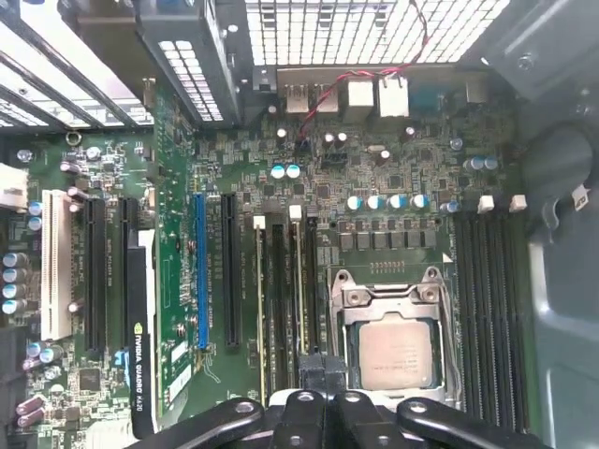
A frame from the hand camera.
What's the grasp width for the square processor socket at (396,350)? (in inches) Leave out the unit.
1.7

